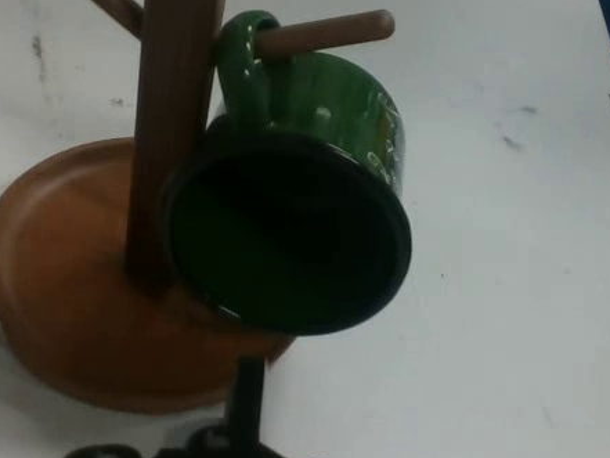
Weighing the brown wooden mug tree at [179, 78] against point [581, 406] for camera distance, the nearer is the brown wooden mug tree at [179, 78].
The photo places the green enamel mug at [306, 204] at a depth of 35.2 cm.
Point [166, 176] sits 32.0 cm from the camera.
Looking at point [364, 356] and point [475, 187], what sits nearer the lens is point [364, 356].
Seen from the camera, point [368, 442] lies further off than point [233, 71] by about 8.7 cm.
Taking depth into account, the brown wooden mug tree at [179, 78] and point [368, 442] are 18.0 cm apart.
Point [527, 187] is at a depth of 49.8 cm.
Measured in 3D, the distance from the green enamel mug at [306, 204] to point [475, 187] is 16.9 cm.
